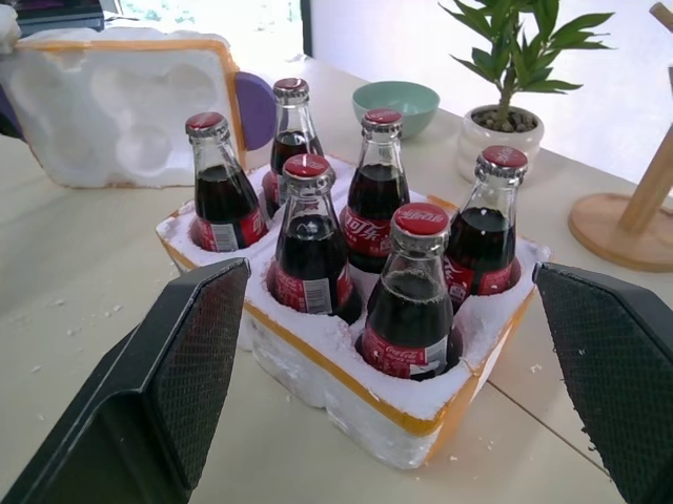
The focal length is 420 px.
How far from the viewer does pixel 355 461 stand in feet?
0.947

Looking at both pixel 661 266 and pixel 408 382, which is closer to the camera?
pixel 408 382

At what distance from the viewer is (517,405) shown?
0.314 meters

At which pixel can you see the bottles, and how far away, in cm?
[420,285], 20.7 cm

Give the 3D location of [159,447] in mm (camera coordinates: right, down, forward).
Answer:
(-25, 29, 61)

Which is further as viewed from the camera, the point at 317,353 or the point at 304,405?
the point at 304,405

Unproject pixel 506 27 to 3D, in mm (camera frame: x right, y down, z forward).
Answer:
(199, -257, 468)

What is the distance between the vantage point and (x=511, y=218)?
251 mm

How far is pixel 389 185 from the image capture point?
0.947 ft

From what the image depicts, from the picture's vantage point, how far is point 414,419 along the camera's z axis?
206 mm

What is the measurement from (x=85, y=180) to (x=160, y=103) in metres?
0.162

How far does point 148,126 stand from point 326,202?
34.1 cm

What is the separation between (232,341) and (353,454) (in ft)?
0.789

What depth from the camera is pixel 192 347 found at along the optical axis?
68 mm

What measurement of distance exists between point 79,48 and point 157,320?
49.1cm

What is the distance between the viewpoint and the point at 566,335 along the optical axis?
3.47 inches

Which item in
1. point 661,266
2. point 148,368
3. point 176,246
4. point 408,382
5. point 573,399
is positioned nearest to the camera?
point 148,368

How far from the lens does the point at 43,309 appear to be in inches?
16.11
